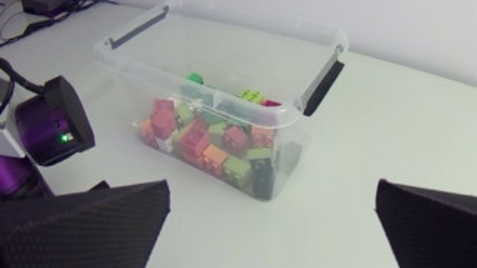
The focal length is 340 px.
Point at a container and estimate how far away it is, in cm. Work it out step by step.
Position in the image: (219, 67)
Opposite edges: (175, 158), (236, 10)
Span in pixels = √((236 − 175)² + (158 − 10)²) = 160 px
Real span ≈ 22.9 cm
Depth = focal length × real span / span in pixels = 340 × 22.9 / 160 = 48.7 cm
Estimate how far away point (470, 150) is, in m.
0.49
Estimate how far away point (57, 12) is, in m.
0.92
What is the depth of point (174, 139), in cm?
43.8
